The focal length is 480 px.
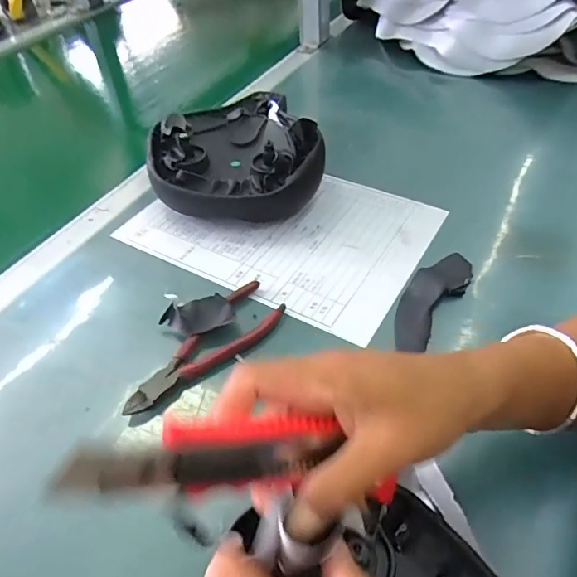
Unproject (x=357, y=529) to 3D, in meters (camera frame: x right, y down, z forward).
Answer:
(0.033, 0.114, 0.224)

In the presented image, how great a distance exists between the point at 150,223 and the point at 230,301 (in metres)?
0.155

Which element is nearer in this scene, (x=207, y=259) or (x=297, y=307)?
(x=297, y=307)

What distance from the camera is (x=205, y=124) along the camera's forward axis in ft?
1.821

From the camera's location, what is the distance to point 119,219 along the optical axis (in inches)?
20.94

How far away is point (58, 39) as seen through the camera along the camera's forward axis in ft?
3.736

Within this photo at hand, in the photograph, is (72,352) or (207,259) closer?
(72,352)

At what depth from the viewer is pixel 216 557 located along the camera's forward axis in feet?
0.609

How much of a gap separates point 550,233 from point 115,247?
444mm

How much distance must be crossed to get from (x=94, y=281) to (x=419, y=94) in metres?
0.621

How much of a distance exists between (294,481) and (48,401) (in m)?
0.249

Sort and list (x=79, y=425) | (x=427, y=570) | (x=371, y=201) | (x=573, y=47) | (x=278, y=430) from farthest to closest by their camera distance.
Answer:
(x=573, y=47), (x=371, y=201), (x=79, y=425), (x=427, y=570), (x=278, y=430)

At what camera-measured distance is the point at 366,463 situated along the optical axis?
201 millimetres

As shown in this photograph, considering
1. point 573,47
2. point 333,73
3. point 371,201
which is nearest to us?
point 371,201

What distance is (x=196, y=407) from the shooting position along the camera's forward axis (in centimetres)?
36.1

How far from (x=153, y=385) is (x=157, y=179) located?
0.755 ft

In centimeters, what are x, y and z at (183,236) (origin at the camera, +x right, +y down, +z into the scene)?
(-11.0, -5.4, 50.6)

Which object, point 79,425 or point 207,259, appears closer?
point 79,425

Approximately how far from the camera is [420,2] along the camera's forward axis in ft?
2.634

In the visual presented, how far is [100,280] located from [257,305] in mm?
156

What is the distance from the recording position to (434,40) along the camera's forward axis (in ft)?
2.505

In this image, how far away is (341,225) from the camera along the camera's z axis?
50.9 centimetres

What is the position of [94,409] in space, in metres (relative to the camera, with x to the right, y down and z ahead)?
(-0.148, 0.093, 0.367)
